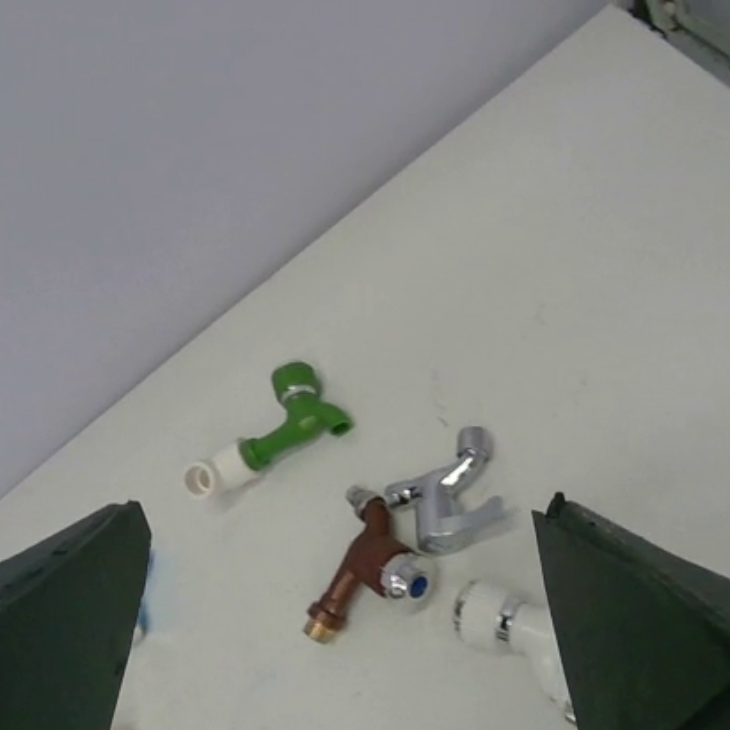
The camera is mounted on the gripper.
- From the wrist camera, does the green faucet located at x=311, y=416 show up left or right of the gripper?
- left
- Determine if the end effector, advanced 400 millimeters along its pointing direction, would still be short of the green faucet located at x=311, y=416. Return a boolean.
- false
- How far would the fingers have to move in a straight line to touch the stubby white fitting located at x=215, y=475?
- Roughly 17.5 inches.
